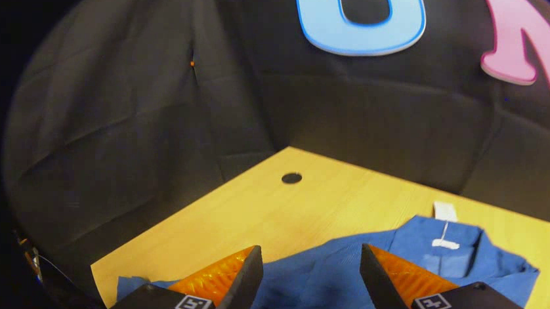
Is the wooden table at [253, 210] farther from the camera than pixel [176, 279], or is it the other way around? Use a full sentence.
Looking at the wooden table at [253, 210] and pixel [176, 279], the one further back is the wooden table at [253, 210].
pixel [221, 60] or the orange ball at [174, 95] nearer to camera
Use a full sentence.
I can't see the orange ball here.
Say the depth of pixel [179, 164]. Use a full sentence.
The depth of pixel [179, 164] is 0.822 metres.
